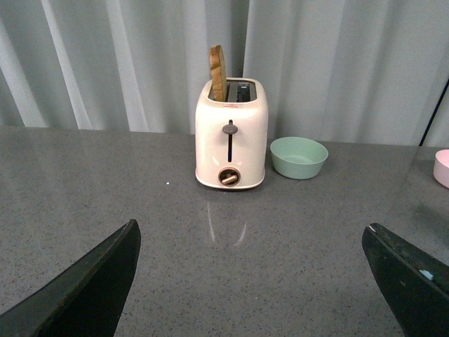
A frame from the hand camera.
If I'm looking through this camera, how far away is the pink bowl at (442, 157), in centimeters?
59.7 centimeters, roughly.
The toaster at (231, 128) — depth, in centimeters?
Estimated at 44.4 centimeters.
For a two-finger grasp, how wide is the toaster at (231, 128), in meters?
Around 0.124 meters across.
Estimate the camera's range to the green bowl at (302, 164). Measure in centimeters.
About 54.3 centimeters.
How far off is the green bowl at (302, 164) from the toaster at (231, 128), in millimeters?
It comes to 179 millimeters.
